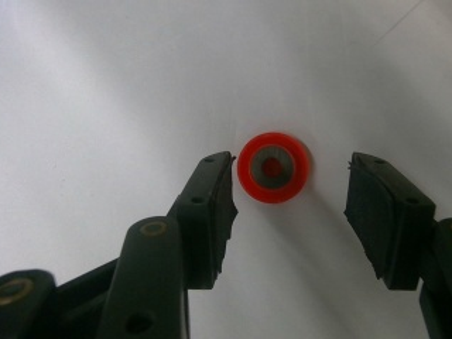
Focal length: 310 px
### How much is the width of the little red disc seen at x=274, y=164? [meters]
around 0.03 meters

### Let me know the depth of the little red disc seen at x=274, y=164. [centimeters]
around 13 centimeters

